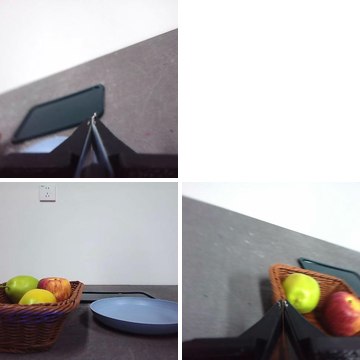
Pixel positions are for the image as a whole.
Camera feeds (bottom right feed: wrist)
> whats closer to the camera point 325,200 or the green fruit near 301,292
green fruit near 301,292
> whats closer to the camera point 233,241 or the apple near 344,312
apple near 344,312
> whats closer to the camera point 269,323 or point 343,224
point 269,323
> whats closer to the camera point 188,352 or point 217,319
point 188,352
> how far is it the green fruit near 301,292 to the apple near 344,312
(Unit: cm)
7.6
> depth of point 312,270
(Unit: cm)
51.6
